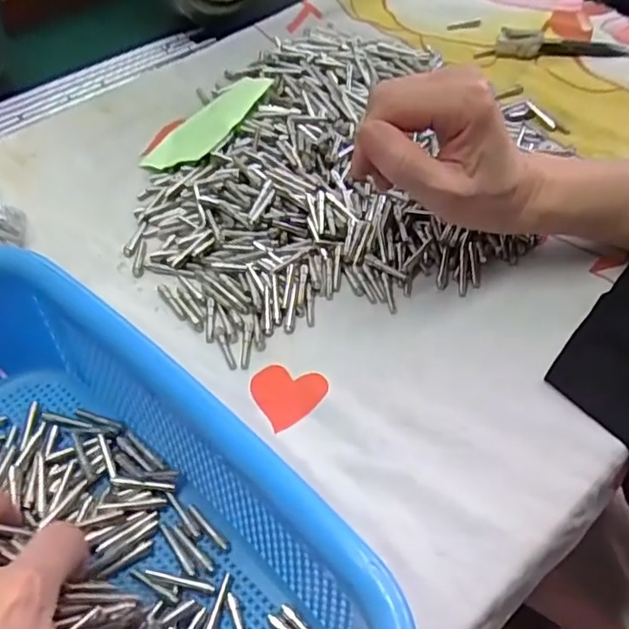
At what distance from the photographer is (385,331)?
13.01 inches

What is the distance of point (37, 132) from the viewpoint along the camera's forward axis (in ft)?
1.500

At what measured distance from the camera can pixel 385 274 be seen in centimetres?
35.1

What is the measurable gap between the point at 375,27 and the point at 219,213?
0.838ft

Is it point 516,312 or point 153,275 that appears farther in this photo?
point 153,275

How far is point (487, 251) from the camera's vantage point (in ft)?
1.176

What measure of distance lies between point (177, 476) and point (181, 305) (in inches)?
4.52

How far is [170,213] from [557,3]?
0.380 meters

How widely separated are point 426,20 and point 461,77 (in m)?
0.344

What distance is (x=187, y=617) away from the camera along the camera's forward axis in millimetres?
230

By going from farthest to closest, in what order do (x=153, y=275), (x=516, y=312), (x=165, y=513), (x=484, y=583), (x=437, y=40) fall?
1. (x=437, y=40)
2. (x=153, y=275)
3. (x=516, y=312)
4. (x=165, y=513)
5. (x=484, y=583)

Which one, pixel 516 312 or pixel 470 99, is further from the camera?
pixel 516 312

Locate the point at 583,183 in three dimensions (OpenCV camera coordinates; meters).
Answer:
(0.141, -0.066, 0.313)

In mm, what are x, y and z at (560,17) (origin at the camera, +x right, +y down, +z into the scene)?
(205, -239, 522)

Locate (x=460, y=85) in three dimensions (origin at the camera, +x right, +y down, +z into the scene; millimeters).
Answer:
(66, -99, 281)

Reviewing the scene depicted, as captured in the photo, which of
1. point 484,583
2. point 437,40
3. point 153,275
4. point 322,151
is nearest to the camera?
point 484,583

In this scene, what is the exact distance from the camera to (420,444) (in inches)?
10.98

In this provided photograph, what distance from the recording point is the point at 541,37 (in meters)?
0.489

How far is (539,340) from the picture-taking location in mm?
314

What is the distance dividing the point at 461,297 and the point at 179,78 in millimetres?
299

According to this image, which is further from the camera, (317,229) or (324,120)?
(324,120)

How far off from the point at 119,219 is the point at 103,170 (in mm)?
57

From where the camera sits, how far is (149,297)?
0.361m
